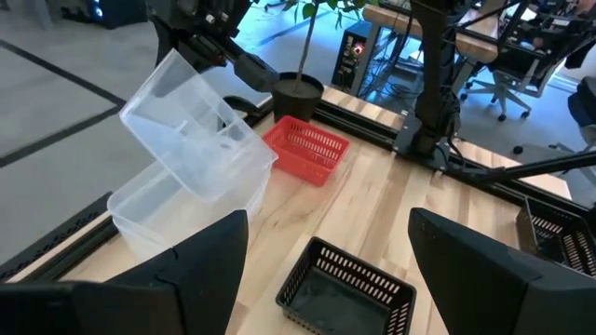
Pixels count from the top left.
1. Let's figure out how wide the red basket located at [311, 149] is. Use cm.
16 centimetres
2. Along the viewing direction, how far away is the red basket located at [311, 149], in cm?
66 centimetres
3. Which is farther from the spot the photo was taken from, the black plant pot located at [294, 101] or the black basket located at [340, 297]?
The black plant pot
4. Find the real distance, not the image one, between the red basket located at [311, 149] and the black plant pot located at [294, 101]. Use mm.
107 millimetres
